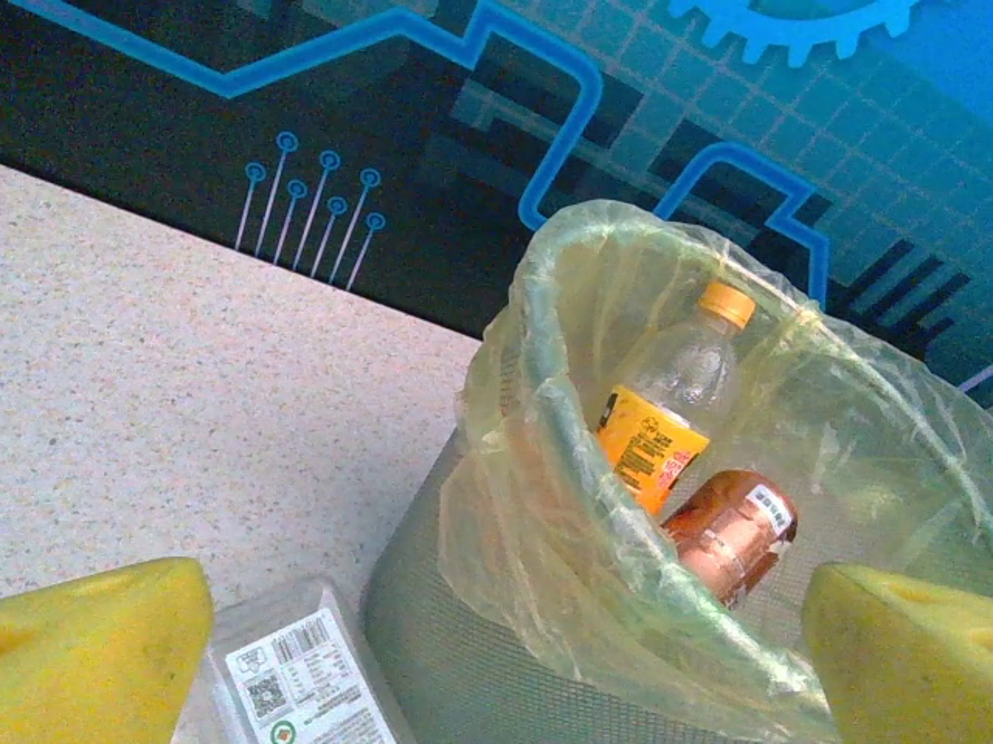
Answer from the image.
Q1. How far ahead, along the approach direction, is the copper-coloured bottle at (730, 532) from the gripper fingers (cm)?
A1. around 18cm

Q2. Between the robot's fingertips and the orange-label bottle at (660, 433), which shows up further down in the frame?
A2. the robot's fingertips

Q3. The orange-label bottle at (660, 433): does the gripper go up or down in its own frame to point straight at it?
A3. down

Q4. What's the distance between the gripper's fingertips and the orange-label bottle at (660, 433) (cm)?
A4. around 25cm

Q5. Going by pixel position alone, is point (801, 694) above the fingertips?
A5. no

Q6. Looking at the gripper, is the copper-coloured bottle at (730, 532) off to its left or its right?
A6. right

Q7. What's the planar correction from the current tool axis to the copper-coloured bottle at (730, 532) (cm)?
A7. right by 12cm and down by 15cm

